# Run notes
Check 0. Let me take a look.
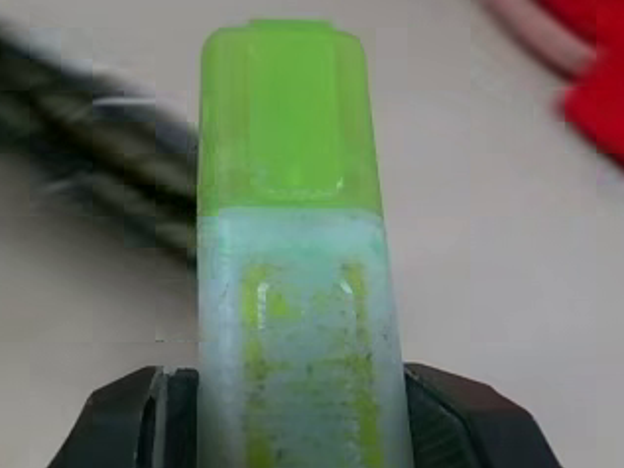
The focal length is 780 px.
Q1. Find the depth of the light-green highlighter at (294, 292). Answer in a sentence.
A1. The depth at the light-green highlighter at (294, 292) is 9.2 cm.

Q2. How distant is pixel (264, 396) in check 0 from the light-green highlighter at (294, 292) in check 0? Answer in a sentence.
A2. The vector from the light-green highlighter at (294, 292) in check 0 to pixel (264, 396) in check 0 has a length of 1.4 cm.

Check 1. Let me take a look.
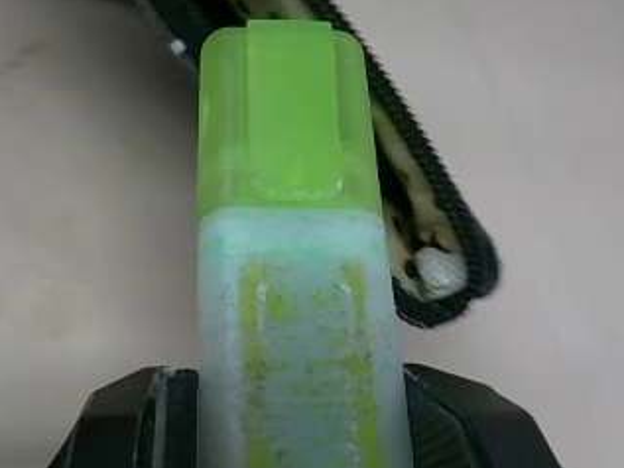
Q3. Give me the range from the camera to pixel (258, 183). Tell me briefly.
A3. Along the camera's viewing axis, pixel (258, 183) is 10.2 cm out.

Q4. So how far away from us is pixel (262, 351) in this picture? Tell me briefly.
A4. Looking through the camera, pixel (262, 351) is about 8.9 cm away.

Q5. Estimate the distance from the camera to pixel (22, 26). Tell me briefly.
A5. Along the camera's viewing axis, pixel (22, 26) is 20.5 cm out.

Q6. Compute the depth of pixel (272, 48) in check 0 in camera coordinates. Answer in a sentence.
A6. Along the camera's viewing axis, pixel (272, 48) in check 0 is 11.3 cm out.

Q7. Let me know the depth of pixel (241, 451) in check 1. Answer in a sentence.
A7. In camera coordinates, pixel (241, 451) in check 1 has a depth of 8.3 cm.

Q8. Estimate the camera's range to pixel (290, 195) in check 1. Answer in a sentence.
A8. In camera coordinates, pixel (290, 195) in check 1 has a depth of 10.2 cm.

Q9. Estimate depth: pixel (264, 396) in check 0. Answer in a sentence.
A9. From the lens, pixel (264, 396) in check 0 is about 8.4 cm away.

